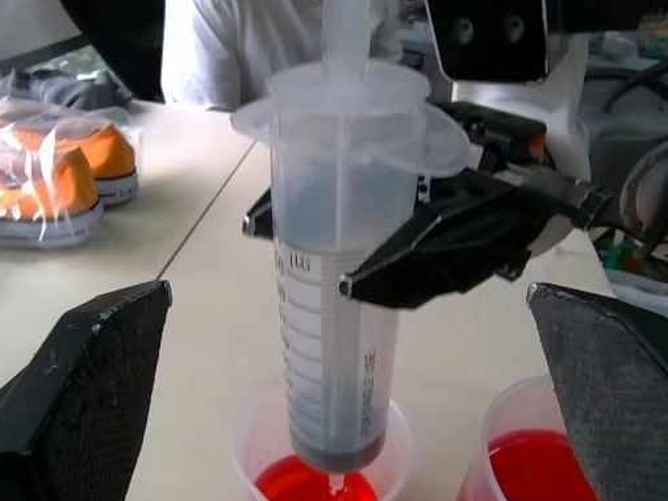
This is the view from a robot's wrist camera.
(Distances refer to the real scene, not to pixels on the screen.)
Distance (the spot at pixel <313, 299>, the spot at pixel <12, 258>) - 390 mm
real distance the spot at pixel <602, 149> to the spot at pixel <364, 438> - 164 mm
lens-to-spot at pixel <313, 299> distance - 151 mm
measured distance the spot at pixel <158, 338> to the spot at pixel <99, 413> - 27 mm
